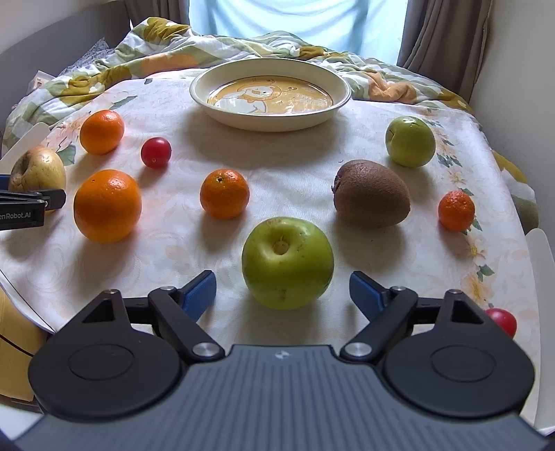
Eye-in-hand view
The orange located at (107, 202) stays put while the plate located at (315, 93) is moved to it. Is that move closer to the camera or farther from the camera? Closer.
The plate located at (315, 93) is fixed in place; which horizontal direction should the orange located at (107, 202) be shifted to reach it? Right.
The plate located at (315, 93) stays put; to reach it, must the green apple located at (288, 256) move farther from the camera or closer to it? Farther.
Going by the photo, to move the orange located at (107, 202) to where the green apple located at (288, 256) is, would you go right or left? Right.
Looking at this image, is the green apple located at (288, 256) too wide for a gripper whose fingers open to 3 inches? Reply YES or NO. NO.
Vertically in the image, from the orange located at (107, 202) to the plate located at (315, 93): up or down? Up.
